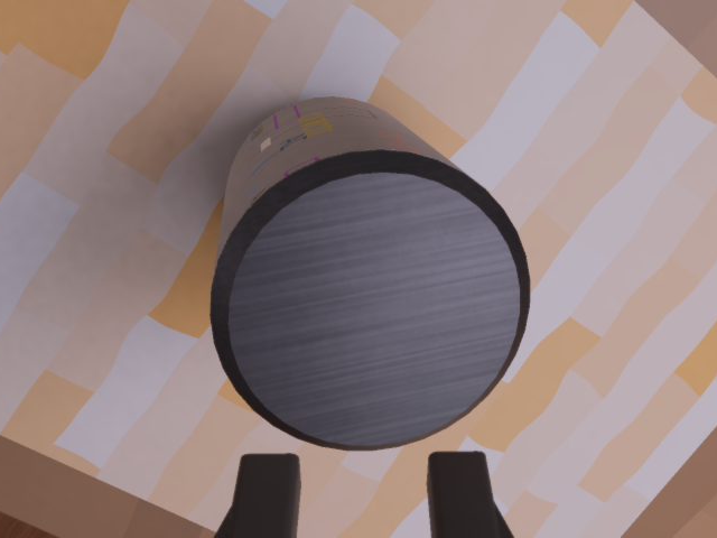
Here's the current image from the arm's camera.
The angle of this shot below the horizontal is 69°.
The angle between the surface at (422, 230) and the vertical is 90°.
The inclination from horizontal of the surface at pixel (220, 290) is 45°.
